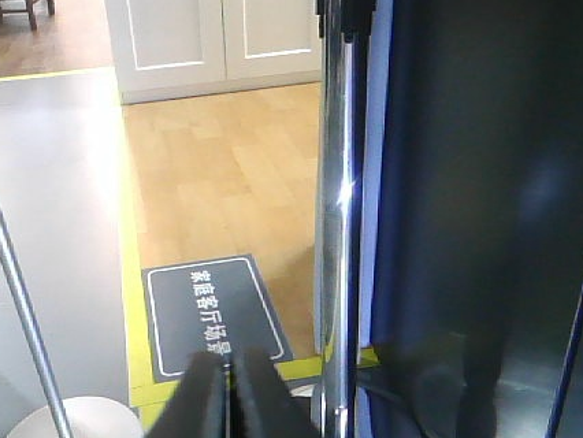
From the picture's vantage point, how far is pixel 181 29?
2887 millimetres

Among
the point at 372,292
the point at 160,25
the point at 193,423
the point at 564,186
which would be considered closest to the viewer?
the point at 193,423

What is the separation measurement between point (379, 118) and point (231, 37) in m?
1.906

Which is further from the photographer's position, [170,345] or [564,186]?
[170,345]

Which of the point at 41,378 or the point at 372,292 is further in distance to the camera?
the point at 372,292

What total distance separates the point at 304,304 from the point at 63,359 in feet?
1.923

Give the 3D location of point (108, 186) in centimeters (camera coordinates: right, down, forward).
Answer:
(-62.4, -11.0, 227.4)

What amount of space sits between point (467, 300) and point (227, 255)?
0.966 meters

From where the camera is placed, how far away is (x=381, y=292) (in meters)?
1.371

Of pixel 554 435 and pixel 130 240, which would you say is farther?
pixel 130 240

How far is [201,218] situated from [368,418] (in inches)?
37.28

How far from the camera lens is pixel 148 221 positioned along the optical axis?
205.5 cm

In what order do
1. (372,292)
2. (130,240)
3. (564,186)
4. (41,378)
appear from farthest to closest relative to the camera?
(130,240) > (372,292) > (41,378) > (564,186)

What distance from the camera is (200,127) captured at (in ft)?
8.850

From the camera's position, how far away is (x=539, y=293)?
83.0 centimetres

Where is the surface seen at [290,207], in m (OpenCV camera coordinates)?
(-0.002, -0.036, 2.112)

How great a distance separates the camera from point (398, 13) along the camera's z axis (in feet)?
3.597

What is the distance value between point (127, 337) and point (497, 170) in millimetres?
1005

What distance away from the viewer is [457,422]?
1.115 m

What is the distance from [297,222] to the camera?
202.4cm

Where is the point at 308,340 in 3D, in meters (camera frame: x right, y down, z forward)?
(0.039, 0.278, 1.561)

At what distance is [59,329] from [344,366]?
0.809 m

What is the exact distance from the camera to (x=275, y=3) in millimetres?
2957
